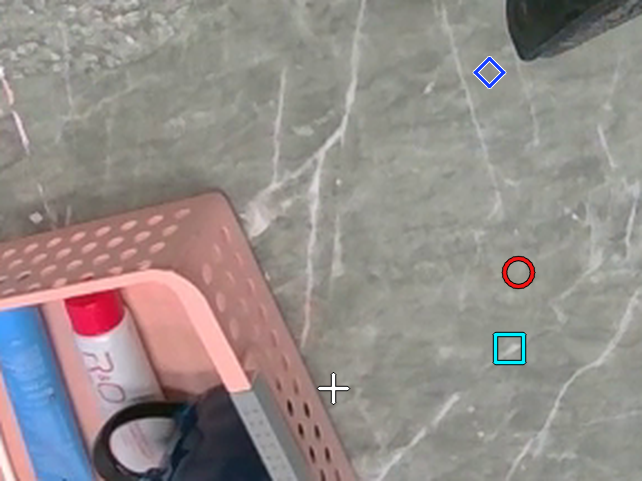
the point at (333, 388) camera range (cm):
50.9
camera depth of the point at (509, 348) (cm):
47.1
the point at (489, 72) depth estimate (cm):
39.9
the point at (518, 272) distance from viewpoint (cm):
44.8
